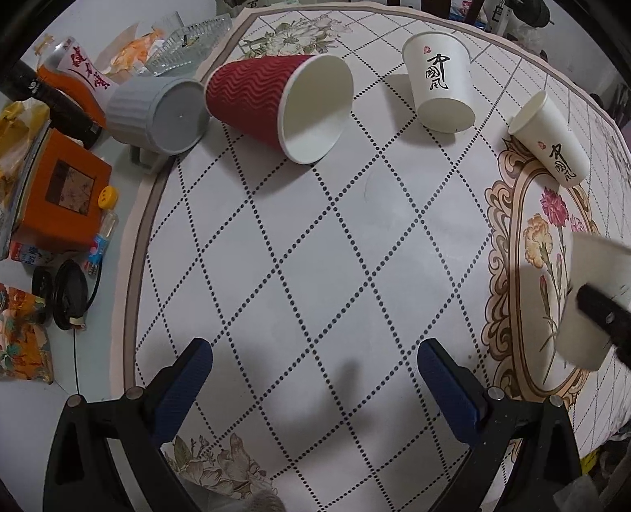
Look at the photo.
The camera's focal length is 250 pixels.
Depth to the red ribbed cup at (271,104), please. Round it.
I'd say 13 centimeters.
What depth would a depth sensor at the camera report for point (151,369)? Round it.
Point (151,369) sits about 18 centimeters away.
Please identify which of point (238,404) and point (147,260) is nearest the camera.
Point (238,404) is closer to the camera.
Compute the depth of point (301,169) in camera coordinates. Round it.
20 centimeters from the camera.
What's the depth to point (409,376)? Round it.
Close to 16 centimeters.
